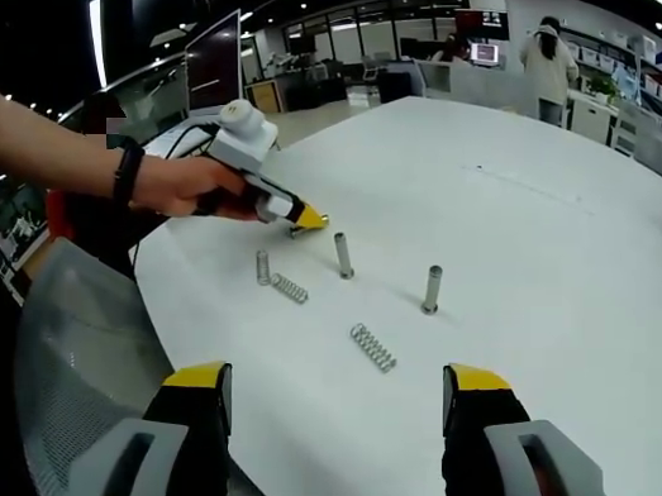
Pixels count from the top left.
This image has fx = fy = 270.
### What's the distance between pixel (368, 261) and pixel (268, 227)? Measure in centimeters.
18.0 cm.

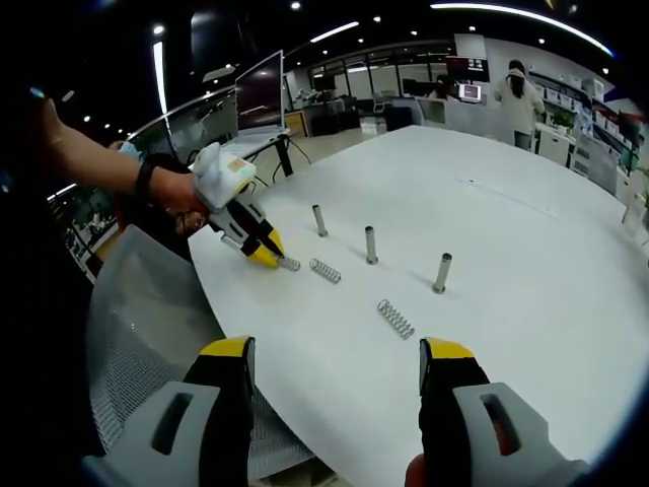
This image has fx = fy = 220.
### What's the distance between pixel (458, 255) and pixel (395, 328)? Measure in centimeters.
15.2 cm.

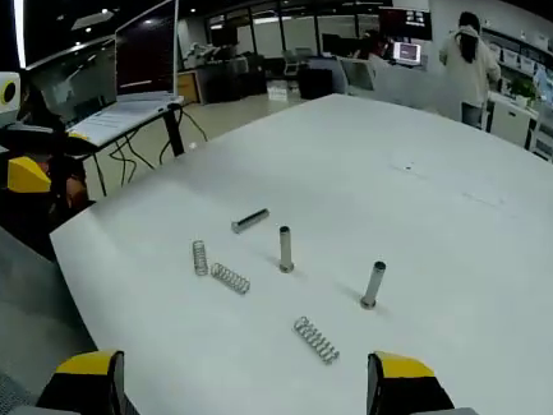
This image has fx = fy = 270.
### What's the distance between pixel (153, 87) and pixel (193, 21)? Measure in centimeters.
588.7 cm.

